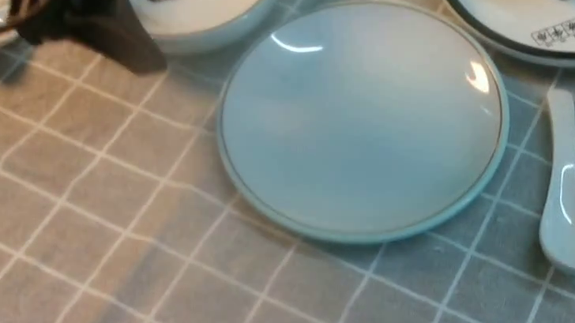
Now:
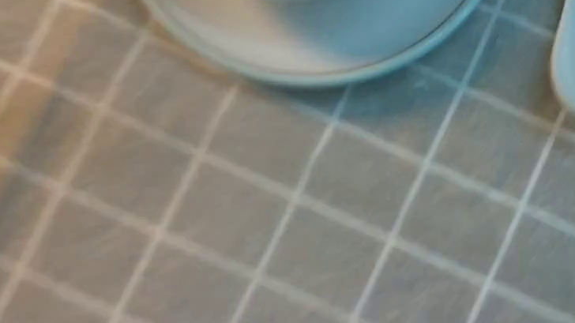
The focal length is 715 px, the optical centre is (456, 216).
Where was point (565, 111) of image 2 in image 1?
[553, 269]
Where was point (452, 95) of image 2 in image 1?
[463, 256]
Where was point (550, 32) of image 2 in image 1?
[537, 214]
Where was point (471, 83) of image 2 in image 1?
[477, 248]
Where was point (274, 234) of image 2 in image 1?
out of view
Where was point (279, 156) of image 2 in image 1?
[325, 299]
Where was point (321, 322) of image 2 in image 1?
out of view
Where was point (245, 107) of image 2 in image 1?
[300, 262]
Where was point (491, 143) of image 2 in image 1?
[495, 293]
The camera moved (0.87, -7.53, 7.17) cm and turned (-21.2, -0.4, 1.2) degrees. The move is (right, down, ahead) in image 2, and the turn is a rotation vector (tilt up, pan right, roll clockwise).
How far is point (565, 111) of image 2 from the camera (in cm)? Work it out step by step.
Match in image 1: (553, 269)
Lens distortion: small
Without the rotation = (553, 269) rotated by (21.2, 0.4, -1.2) degrees = (561, -4)
Parallax in y = -4 - 111 = -115 px
Pixels from centre = -4 - 216 = -220 px
Depth = (focal length * move down - pixels from centre * move ahead) / parallax = (715 * (-7.53) - (-220) * 7.17) / (-115) = (-5383.95 - (-1577.4)) / (-115) = -3806.55 / (-115) = 33.1 cm
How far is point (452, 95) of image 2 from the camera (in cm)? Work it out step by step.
Match in image 1: (463, 256)
Lens distortion: small
Without the rotation = (463, 256) rotated by (21.2, 0.4, -1.2) degrees = (467, -17)
Parallax in y = -17 - 95 = -112 px
Pixels from centre = -17 - 216 = -233 px
Depth = (focal length * move down - pixels from centre * move ahead) / parallax = (715 * (-7.53) - (-233) * 7.17) / (-112) = (-5383.95 - (-1670.61)) / (-112) = -3713.34 / (-112) = 33.2 cm
